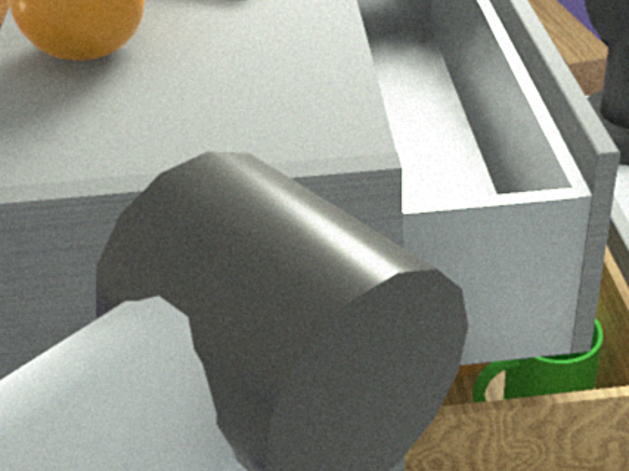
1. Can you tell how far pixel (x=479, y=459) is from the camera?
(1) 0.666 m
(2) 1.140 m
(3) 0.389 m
1
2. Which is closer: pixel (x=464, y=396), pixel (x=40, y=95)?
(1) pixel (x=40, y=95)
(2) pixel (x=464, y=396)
1
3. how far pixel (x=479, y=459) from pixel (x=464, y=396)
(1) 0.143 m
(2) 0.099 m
1
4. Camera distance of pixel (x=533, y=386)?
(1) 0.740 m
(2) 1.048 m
1
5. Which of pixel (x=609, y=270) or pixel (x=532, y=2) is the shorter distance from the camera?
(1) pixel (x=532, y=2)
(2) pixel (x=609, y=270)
2
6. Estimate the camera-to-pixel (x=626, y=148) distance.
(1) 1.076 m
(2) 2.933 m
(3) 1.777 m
1
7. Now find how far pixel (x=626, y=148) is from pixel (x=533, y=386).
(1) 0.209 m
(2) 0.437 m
2
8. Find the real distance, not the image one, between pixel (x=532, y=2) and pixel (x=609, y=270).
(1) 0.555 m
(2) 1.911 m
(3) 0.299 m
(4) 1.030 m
2
